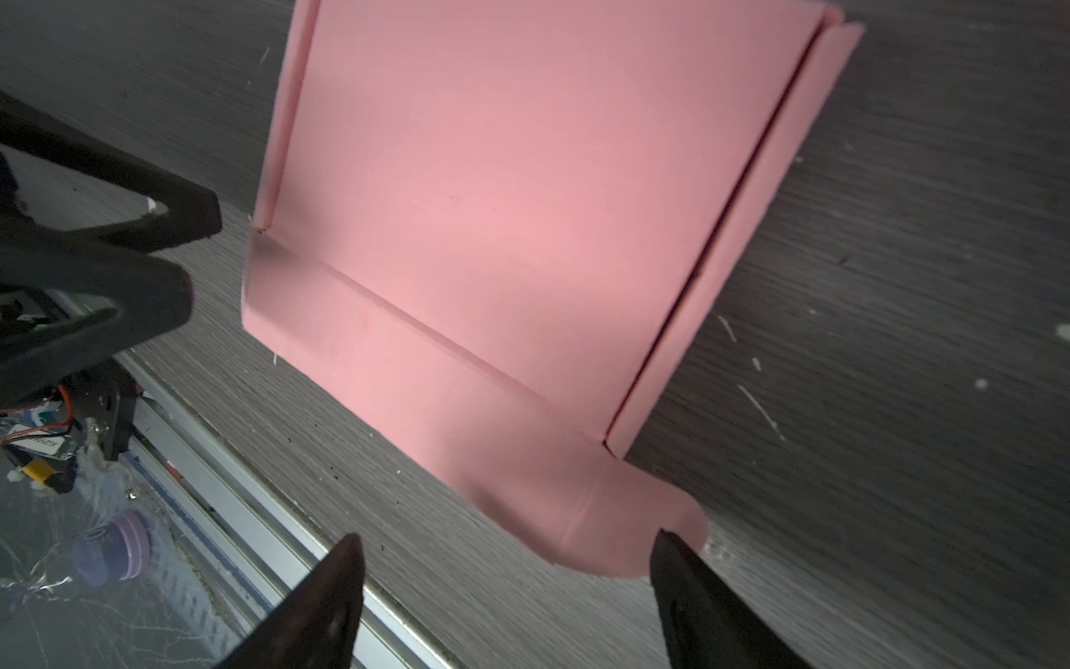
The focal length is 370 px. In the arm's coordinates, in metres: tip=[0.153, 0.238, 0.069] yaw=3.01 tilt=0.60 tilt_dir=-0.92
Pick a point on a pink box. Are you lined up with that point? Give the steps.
Pink box: at (525, 165)
Spot straight below the gripper: (531, 519)
Offset right in the picture ≈ 0.000 m
Offset up in the picture ≈ 0.093 m
Picture right, in the arm's axes = (cos(yaw), sin(yaw)) = (cos(3.01), sin(3.01)) = (-0.991, 0.131)
Picture up, in the arm's axes = (-sin(yaw), cos(yaw)) = (-0.131, -0.991)
Move = offset right * picture right + offset up * picture up = 0.000 * (-0.991, 0.131) + 0.093 * (-0.131, -0.991) = (-0.012, -0.092) m
New position = tip + move = (0.153, 0.238) + (-0.012, -0.092) = (0.141, 0.146) m
Length of the move = sqrt((-0.012)^2 + (-0.092)^2) = 0.093 m
Lined up (within 0.02 m)? 0.093 >= 0.02, so no
